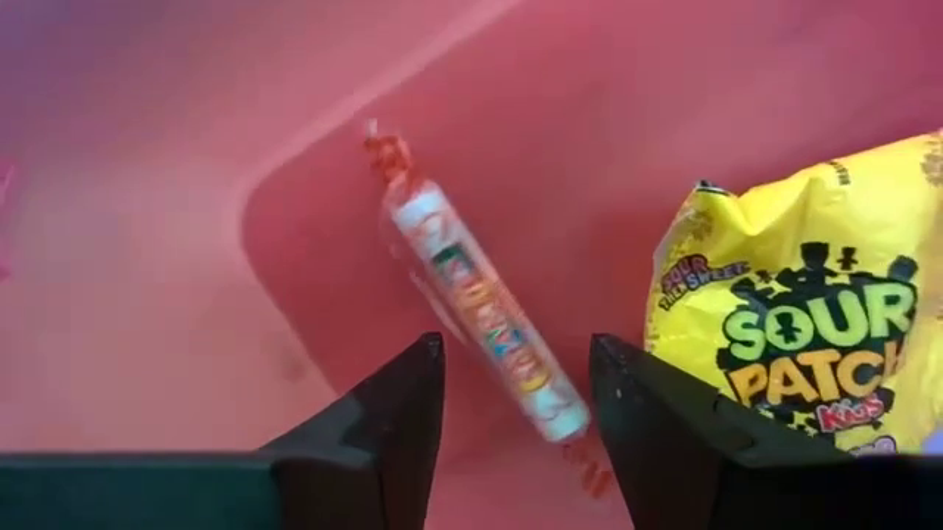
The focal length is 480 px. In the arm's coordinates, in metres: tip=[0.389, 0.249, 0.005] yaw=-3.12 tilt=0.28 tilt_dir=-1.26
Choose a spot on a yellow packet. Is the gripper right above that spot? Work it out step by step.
Yellow packet: at (797, 301)
Spot straight below the gripper: (519, 351)
Offset right in the image ≈ 0.055 m
Offset up in the image ≈ 0.014 m
Image right, in the arm's axes = (cos(yaw), sin(yaw)) = (cos(-3.12), sin(-3.12)) = (-1.000, -0.022)
Image up, in the arm's axes = (-sin(yaw), cos(yaw)) = (0.022, -1.000)
Move = offset right × image right + offset up × image up = 0.055 × (-1.000, -0.022) + 0.014 × (0.022, -1.000) = (-0.055, -0.015) m
Target = tip + move = (0.389, 0.249) + (-0.055, -0.015) = (0.334, 0.234) m
Length of the move = √((-0.055)² + (-0.015)²) = 0.057 m
Lined up (within 0.02 m)? 0.057 ≥ 0.02, so no
